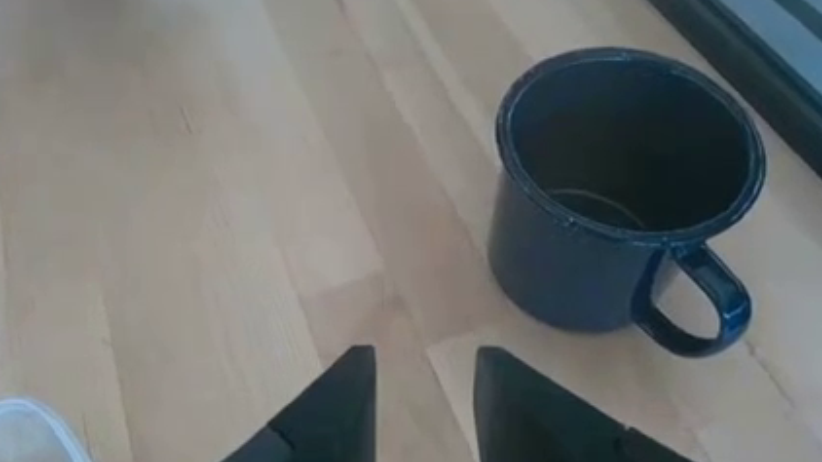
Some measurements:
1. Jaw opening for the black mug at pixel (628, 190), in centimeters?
9.3 centimeters
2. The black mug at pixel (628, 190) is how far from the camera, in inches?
12.4 inches
